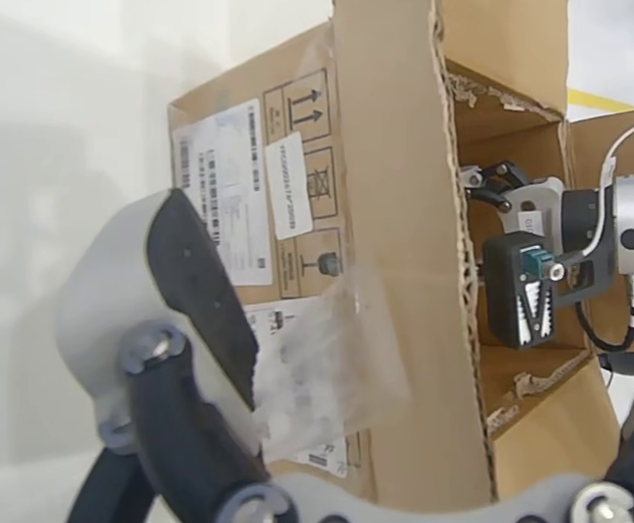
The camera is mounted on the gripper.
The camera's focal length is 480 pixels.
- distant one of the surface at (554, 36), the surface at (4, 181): the surface at (554, 36)
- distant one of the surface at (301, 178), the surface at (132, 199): the surface at (132, 199)
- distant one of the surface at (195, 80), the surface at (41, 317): the surface at (195, 80)
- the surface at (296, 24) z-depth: 414 mm
